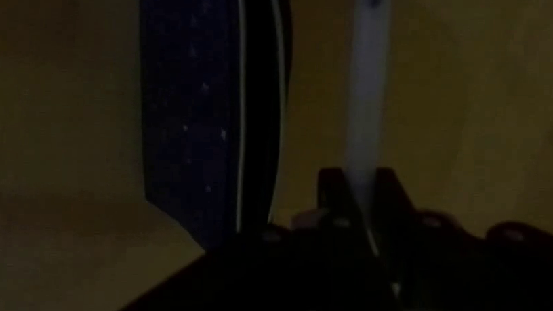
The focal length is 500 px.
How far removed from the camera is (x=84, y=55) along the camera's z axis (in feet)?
1.00

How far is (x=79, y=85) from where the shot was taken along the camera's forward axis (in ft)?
1.02

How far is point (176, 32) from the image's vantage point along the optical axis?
0.27 metres

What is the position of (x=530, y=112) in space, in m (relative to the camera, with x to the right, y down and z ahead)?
(0.240, -0.040, 0.474)

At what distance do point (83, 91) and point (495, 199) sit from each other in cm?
39.6

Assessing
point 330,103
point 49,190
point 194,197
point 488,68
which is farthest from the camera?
point 488,68

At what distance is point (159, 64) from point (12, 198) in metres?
0.13

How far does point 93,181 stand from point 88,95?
0.06 m

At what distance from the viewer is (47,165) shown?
32.1cm

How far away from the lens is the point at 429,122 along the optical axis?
1.417 ft

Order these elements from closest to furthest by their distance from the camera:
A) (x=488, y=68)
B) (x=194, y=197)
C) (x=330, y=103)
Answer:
(x=194, y=197) → (x=330, y=103) → (x=488, y=68)

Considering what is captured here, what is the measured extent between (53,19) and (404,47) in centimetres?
25.3

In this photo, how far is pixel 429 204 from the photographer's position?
466 millimetres

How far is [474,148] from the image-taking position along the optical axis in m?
0.46

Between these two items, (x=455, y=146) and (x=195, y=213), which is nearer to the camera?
(x=195, y=213)

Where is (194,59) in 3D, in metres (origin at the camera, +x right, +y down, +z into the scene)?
(-0.042, -0.049, 0.255)

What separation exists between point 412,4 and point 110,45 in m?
0.23

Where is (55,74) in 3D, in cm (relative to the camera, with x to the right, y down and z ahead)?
(-13.5, -5.0, 30.3)

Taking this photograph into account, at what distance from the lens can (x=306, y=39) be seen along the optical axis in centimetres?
35.7

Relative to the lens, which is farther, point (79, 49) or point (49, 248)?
point (49, 248)

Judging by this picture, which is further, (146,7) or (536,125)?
(536,125)

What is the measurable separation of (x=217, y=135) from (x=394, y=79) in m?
0.21

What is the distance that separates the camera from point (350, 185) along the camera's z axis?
15.7 centimetres
